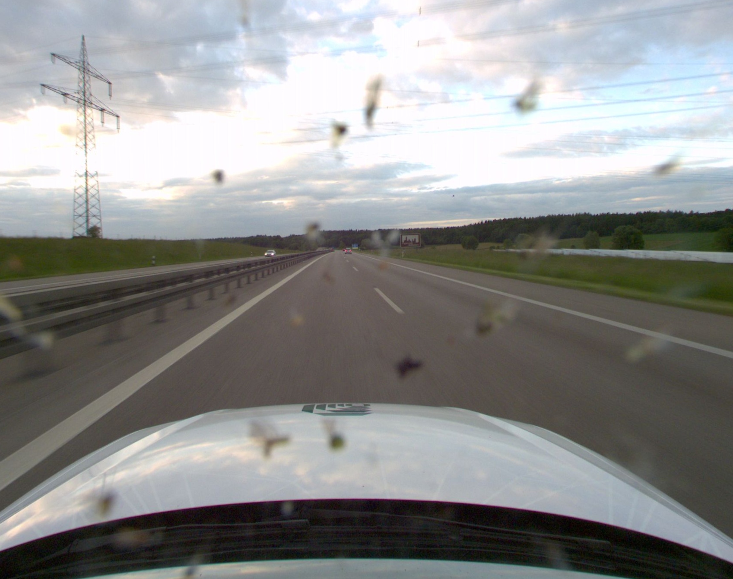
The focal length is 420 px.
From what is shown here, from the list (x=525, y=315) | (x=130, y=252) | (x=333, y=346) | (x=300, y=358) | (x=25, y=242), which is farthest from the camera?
(x=130, y=252)

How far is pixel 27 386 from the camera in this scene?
473 centimetres

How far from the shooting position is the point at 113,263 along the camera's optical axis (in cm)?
4107

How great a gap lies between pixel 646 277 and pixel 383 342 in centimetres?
1281

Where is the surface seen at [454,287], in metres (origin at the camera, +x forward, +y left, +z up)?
(15.97, -3.16, 0.11)

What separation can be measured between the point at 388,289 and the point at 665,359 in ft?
32.8

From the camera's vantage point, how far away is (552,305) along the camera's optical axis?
1131 centimetres

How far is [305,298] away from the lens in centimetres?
1272

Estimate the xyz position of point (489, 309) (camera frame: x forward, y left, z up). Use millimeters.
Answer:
(10460, -2873, -443)

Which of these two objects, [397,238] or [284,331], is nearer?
[284,331]

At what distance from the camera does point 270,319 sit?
885 centimetres

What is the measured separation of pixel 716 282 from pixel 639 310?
4239mm

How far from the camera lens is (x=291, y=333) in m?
7.53

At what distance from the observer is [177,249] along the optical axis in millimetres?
67211

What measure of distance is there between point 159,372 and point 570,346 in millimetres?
5825

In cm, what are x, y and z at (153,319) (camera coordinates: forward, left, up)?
(971, 513, -71)

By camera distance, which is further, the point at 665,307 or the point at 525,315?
the point at 665,307

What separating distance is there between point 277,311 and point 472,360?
5.56 m

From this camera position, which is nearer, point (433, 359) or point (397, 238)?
point (433, 359)

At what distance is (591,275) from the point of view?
1839cm

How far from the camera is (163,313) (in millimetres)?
9428

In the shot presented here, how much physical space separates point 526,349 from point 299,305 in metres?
6.21

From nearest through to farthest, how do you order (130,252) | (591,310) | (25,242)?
1. (591,310)
2. (25,242)
3. (130,252)
